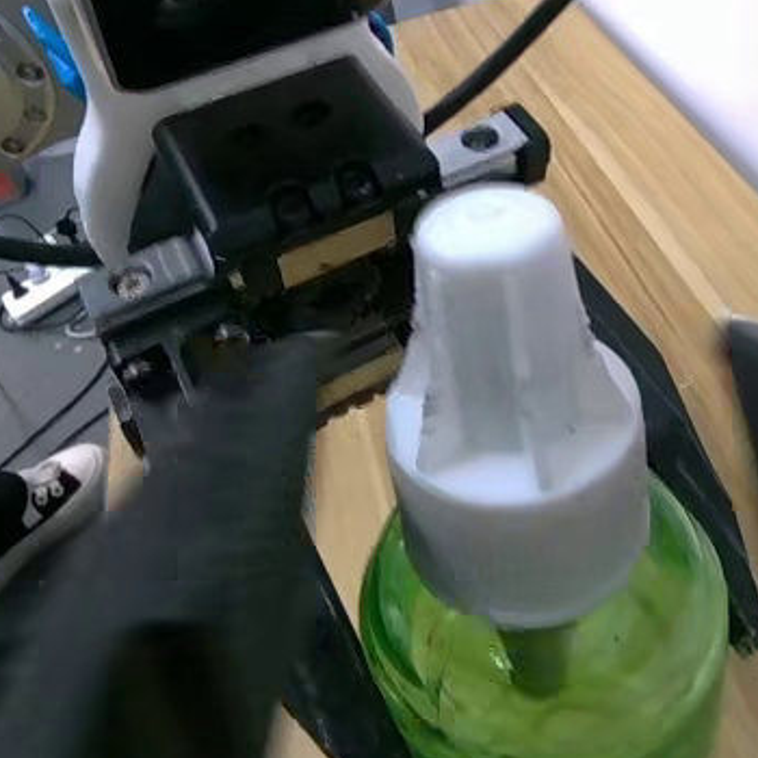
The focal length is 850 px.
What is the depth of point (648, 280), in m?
0.359
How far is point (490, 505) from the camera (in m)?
0.083
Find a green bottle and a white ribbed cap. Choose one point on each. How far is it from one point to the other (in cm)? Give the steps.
Green bottle: pixel (544, 605), depth ≈ 9.1 cm
White ribbed cap: pixel (514, 414), depth ≈ 8.4 cm
Gap in the image plane ≈ 2.2 cm
Depth gap = 9.1 - 8.4 = 0.7 cm
Total distance = sqrt(gap in the image plane^2 + depth gap^2) = sqrt(2.2^2 + 0.7^2) = 2.3 cm
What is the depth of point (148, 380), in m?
0.122
